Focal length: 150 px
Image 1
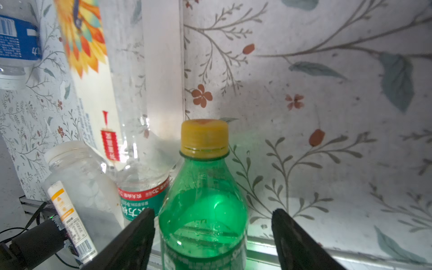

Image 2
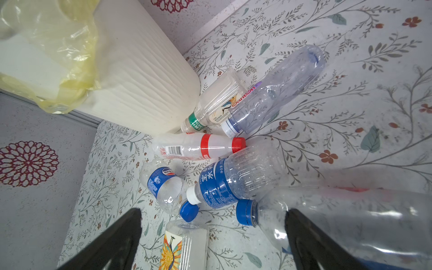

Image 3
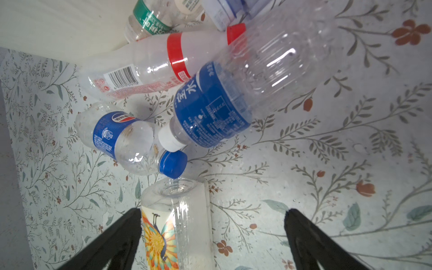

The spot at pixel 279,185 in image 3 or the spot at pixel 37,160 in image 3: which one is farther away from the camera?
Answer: spot at pixel 37,160 in image 3
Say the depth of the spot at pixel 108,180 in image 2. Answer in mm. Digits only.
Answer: 517
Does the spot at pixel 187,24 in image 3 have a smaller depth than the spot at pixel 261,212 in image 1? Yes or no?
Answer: no
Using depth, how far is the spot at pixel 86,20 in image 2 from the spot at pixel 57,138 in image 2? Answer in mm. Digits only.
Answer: 758
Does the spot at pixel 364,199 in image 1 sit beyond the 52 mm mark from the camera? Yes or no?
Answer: yes
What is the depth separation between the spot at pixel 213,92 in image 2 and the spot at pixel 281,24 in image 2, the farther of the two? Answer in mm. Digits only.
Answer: 48
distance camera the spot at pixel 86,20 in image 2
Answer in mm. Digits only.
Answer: 193
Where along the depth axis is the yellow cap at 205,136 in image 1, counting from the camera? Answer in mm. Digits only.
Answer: 83
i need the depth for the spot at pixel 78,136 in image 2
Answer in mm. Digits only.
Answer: 754
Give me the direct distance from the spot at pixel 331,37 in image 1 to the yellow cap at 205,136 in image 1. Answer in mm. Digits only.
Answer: 87
